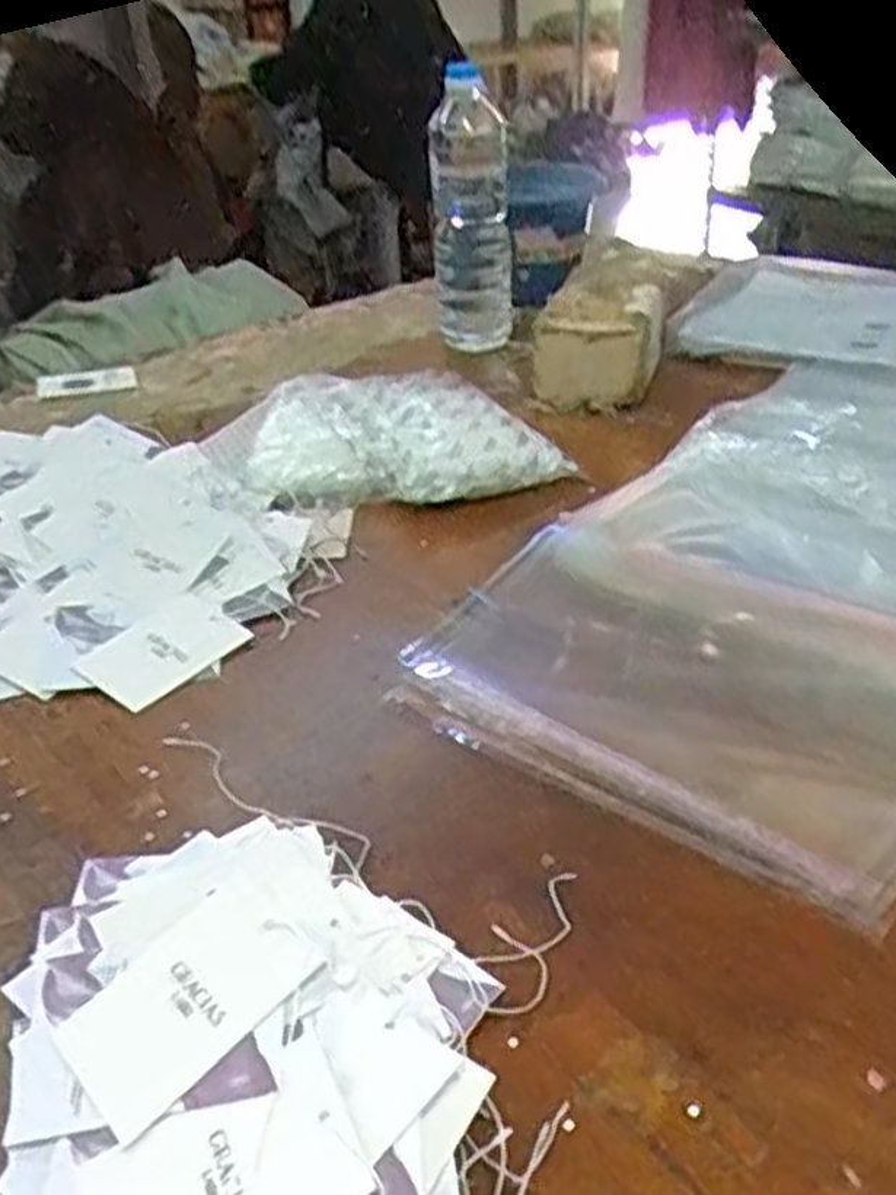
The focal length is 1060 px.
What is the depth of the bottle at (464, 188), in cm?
105.6
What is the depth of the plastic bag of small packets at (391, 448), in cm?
86.5
